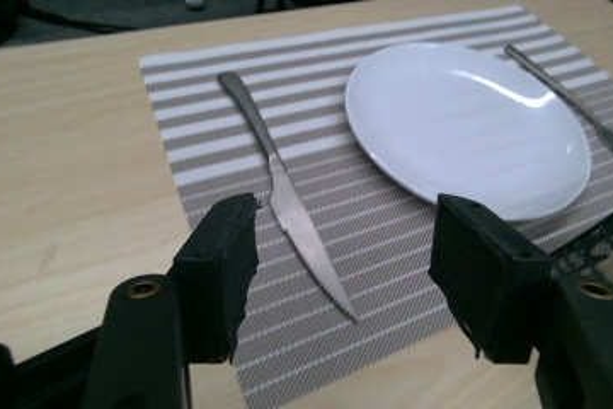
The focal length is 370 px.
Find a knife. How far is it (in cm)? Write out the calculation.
Pixel: (286, 203)
Edge pixels: (271, 206), (297, 193)
Apparent size = sqrt((297 - 271)^2 + (206 - 193)^2) = 29 px
Actual size: about 2.0 cm
Distance = focal length * actual size / apparent size = 370 * 2.0 / 29 = 25.5 cm
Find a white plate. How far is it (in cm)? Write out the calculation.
Pixel: (467, 130)
Edge pixels: (347, 101), (589, 157)
Apparent size = sqrt((589 - 347)^2 + (157 - 101)^2) = 248 px
Actual size: about 19.6 cm
Distance = focal length * actual size / apparent size = 370 * 19.6 / 248 = 29.2 cm
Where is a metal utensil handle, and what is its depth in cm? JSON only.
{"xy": [229, 79], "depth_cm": 31.6}
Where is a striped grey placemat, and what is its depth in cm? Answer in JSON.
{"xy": [303, 345], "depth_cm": 20.3}
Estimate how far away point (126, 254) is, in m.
0.221
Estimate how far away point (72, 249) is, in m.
0.219
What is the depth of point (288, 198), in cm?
25.5
